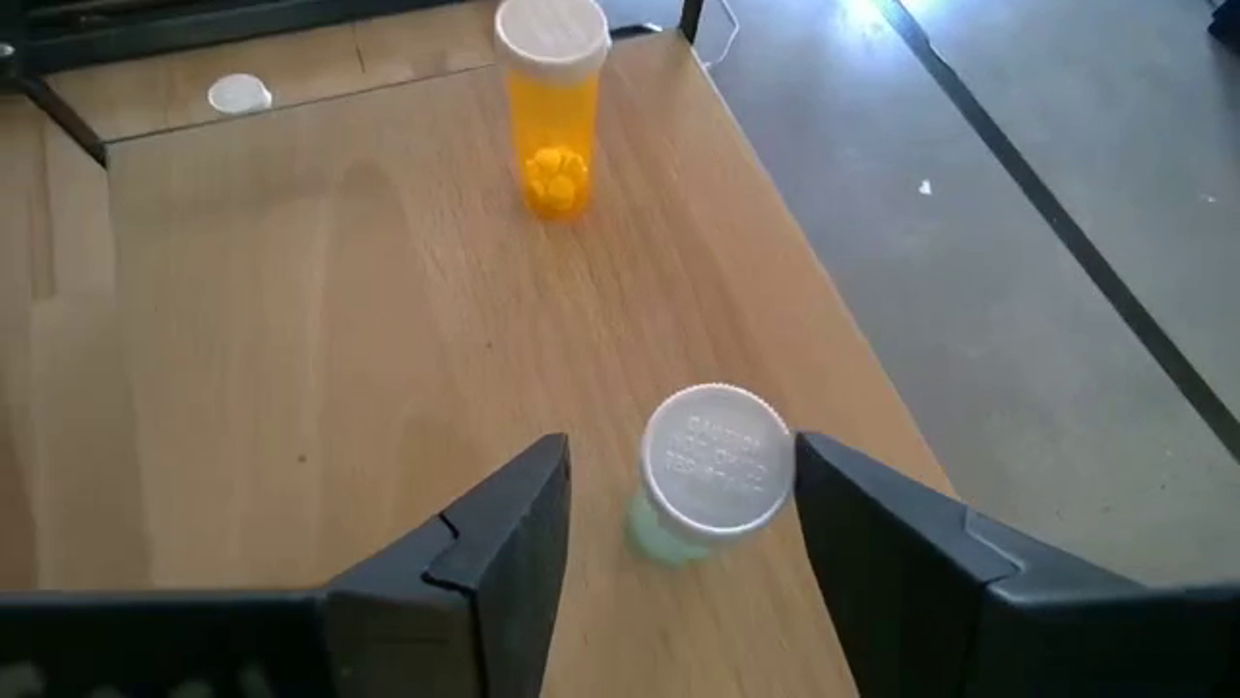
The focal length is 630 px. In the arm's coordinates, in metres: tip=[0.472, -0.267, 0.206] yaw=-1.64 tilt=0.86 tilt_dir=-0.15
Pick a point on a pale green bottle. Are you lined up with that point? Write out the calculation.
Pale green bottle: pixel (708, 472)
Spot straight below the gripper: (694, 457)
Error right in the picture ≈ 0.001 m
Error up in the picture ≈ -0.005 m
Picture right, in the arm's axes = (cos(yaw), sin(yaw)) = (cos(-1.64), sin(-1.64)) = (-0.069, -0.998)
Picture up, in the arm's axes = (-sin(yaw), cos(yaw)) = (0.998, -0.069)
Move = error right × picture right + error up × picture up = 0.001 × (-0.069, -0.998) + (-0.005) × (0.998, -0.069) = (-0.005, -0.001) m
Goal = tip + move = (0.472, -0.267) + (-0.005, -0.001) = (0.467, -0.268) m
Length of the move = √((-0.005)² + (-0.001)²) = 0.005 m
Lined up (within 0.02 m)? 0.005 < 0.02, so yes
